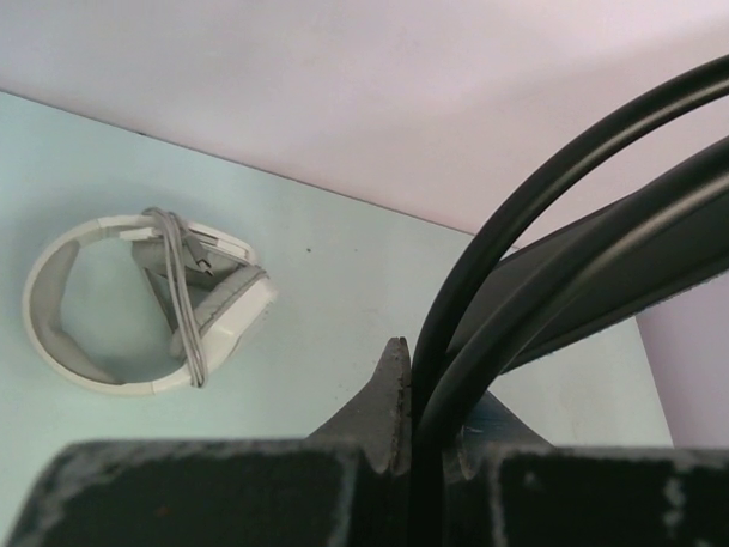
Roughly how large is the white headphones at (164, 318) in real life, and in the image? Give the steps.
Actual size ≈ 17.8 cm
Opposite edges: (63, 235), (220, 364)
Apparent size = √((220 − 63)² + (364 − 235)²) = 203 px
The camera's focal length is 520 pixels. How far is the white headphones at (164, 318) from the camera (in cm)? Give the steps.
Depth = focal length × actual size / apparent size = 520 × 17.8 / 203 = 45.6 cm
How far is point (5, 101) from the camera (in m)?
0.54
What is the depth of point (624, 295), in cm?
8.5
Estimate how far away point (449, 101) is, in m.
0.62
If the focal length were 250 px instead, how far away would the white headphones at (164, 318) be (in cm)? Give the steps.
Depth = focal length × actual size / apparent size = 250 × 17.8 / 203 = 21.9 cm
